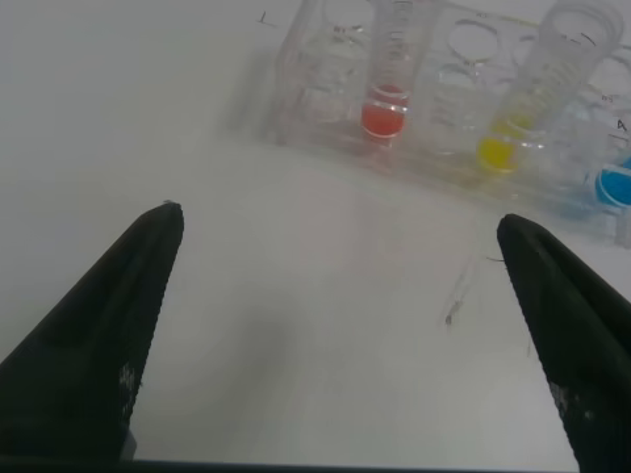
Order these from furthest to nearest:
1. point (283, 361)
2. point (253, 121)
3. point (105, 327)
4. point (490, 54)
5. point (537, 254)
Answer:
1. point (490, 54)
2. point (253, 121)
3. point (283, 361)
4. point (537, 254)
5. point (105, 327)

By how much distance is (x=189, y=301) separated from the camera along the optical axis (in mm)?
252

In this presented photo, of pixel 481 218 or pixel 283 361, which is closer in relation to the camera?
pixel 283 361

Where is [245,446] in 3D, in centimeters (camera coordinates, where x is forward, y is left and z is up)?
(22.6, 3.8, -11.3)

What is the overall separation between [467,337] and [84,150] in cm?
27.4

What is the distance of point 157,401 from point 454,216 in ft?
0.686

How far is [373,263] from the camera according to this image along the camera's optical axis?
263mm

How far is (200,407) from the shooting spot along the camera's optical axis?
0.762ft

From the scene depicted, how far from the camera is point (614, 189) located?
0.815ft

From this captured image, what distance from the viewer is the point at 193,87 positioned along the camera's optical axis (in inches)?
11.99

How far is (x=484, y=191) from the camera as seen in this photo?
0.280 metres

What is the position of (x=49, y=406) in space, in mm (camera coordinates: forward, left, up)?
(64, 41, -26)

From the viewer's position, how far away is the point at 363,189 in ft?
0.917

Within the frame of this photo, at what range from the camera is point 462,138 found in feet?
0.939

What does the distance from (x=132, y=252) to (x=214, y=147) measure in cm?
20.6

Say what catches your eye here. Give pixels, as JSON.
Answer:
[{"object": "clear rack", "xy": [321, 79]}]

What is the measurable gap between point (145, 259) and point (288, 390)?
164 millimetres

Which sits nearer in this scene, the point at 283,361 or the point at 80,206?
the point at 283,361
